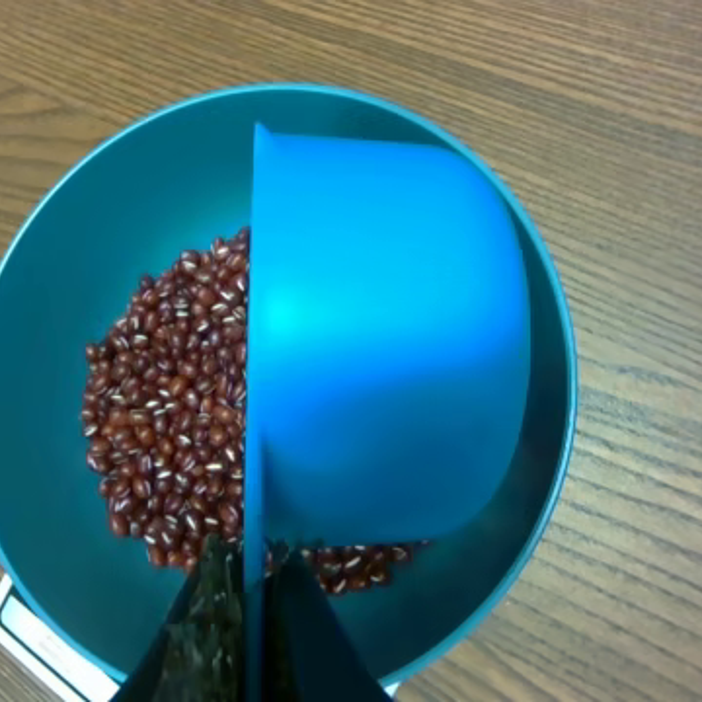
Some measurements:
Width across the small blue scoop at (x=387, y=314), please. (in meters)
0.045

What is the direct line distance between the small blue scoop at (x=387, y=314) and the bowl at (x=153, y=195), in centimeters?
13.9

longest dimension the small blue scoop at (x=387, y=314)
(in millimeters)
72

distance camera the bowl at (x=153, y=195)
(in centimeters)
21.3

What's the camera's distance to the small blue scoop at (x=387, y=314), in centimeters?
9.5

